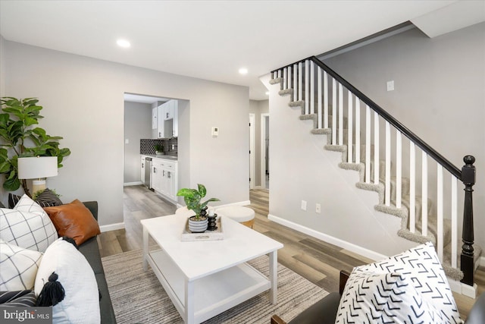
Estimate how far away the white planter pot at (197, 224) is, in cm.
178.3
